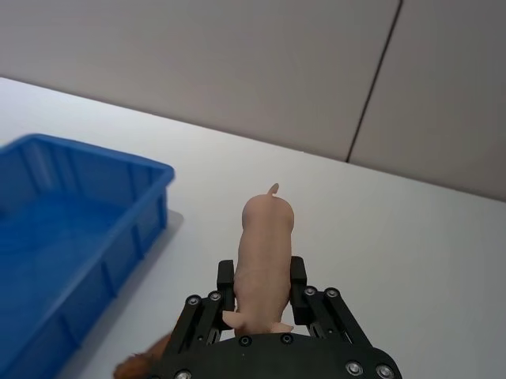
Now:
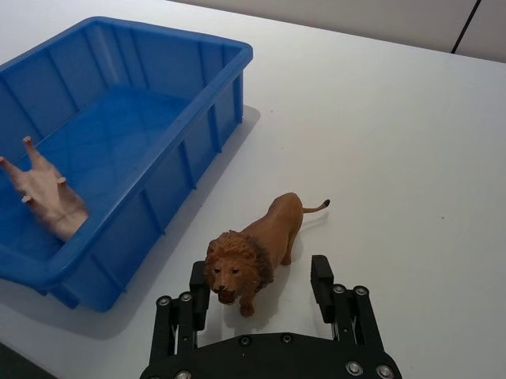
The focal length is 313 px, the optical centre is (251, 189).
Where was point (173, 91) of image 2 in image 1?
[104, 198]
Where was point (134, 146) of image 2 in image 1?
[61, 254]
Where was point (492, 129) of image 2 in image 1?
[373, 229]
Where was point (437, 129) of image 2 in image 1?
[331, 230]
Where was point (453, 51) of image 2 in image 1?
[347, 160]
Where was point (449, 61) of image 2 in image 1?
[343, 169]
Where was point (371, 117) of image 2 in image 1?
hidden
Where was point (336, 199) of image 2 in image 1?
hidden
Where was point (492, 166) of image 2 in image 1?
[371, 263]
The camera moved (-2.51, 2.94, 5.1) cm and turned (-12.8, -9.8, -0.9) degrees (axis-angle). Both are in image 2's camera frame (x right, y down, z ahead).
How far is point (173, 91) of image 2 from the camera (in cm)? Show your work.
Match in image 1: (104, 198)
Lens distortion: small
Corrected for the turn = (104, 198) rotated by (12.8, 9.8, 0.9) degrees = (164, 127)
Shift in y = 127 - 91 = 36 px
Pixels from centre = 127 - 189 = -62 px
Depth = (focal length * move down - pixels from centre * move ahead) / shift = (313 * 2.94 - (-62) * 5.1) / 36 = (920.22 - (-316.2)) / 36 = 1236.42 / 36 = 34.3 cm
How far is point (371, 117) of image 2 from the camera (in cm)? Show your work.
Match in image 1: hidden, so can't triangulate
Depth by eye: about 32.5 cm
